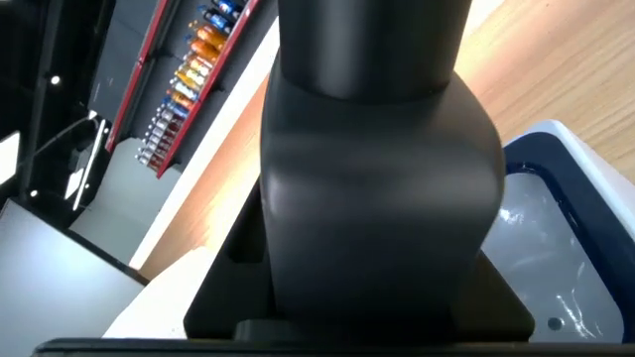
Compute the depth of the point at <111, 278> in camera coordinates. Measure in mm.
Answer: 522mm, roughly.
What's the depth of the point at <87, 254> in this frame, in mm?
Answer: Around 518mm.
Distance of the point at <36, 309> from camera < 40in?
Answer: Yes.
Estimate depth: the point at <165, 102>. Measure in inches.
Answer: I'd say 83.3in.
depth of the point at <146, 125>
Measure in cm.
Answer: The depth is 229.3cm.
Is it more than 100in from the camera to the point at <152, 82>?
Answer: No.
